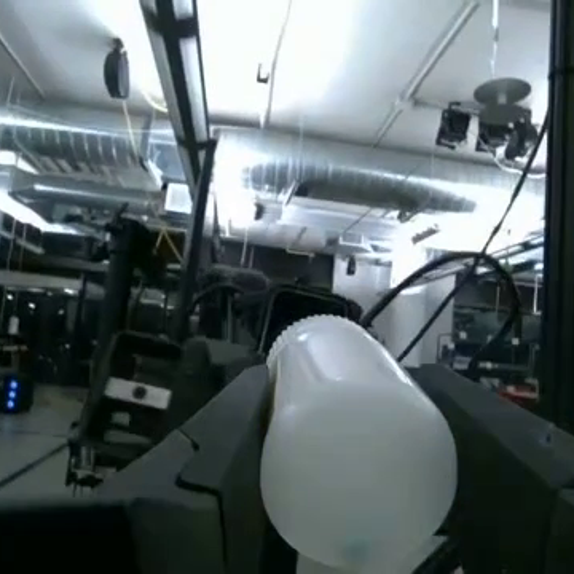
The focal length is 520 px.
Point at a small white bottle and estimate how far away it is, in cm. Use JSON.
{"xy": [361, 461], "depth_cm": 8.2}
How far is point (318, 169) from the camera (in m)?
4.255
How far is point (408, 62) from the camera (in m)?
3.246
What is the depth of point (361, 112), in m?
3.848
